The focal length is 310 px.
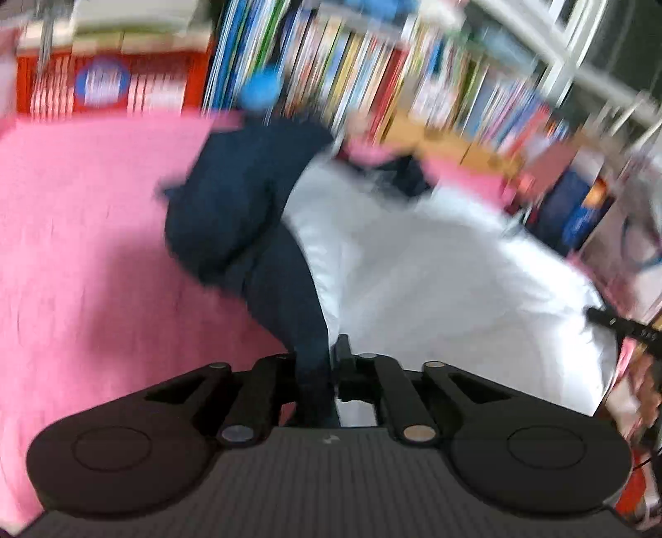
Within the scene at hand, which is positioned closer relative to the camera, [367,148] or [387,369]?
[387,369]

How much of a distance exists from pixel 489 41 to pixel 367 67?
14.88 inches

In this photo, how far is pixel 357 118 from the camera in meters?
0.55

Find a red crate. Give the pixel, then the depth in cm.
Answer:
[111, 83], 31.8 cm

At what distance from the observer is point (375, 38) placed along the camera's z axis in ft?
1.49

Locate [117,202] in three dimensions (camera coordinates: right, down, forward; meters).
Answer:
(-0.203, -0.064, 0.240)

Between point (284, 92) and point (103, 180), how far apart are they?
0.35m

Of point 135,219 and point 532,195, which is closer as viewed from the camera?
point 135,219

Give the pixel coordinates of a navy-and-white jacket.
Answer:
[435,265]

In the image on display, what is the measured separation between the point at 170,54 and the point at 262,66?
0.509 feet

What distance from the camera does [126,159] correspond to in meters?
0.29

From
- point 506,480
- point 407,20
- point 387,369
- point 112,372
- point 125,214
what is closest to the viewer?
point 506,480

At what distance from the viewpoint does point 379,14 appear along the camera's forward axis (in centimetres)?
42.2

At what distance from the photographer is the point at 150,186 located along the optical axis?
0.892ft

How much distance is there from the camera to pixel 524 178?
2.200 ft

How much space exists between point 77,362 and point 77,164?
0.26 m

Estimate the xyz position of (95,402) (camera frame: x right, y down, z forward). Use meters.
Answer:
(-0.132, 0.075, 0.125)

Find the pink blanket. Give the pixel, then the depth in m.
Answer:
[91, 231], 0.205 m

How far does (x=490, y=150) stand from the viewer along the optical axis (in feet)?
2.30

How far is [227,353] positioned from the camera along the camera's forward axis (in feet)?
0.60
